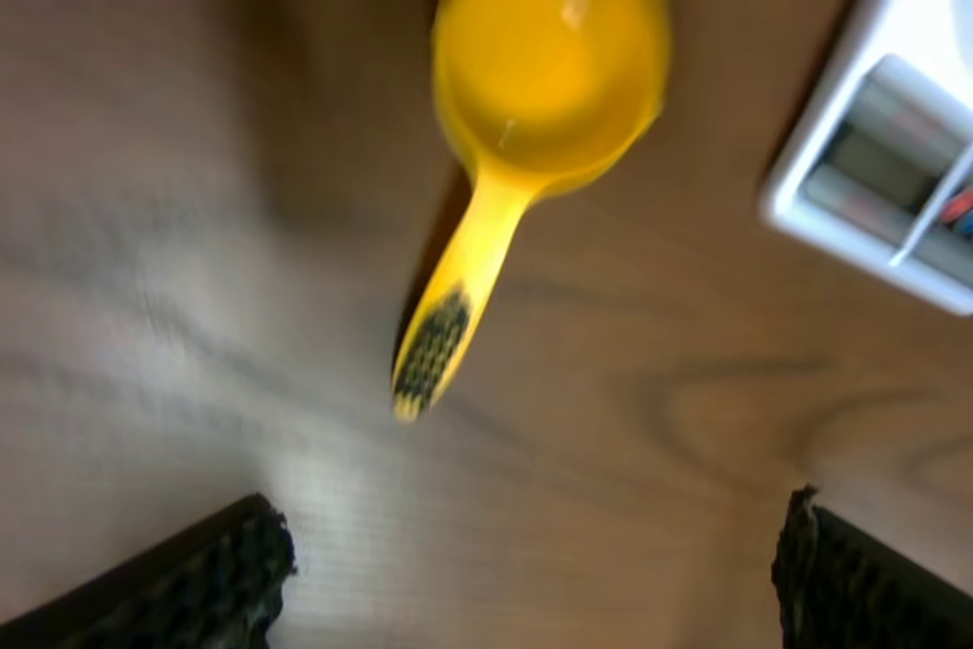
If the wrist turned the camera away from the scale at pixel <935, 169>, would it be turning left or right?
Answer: left
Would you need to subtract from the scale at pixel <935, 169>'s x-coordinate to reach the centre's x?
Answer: yes
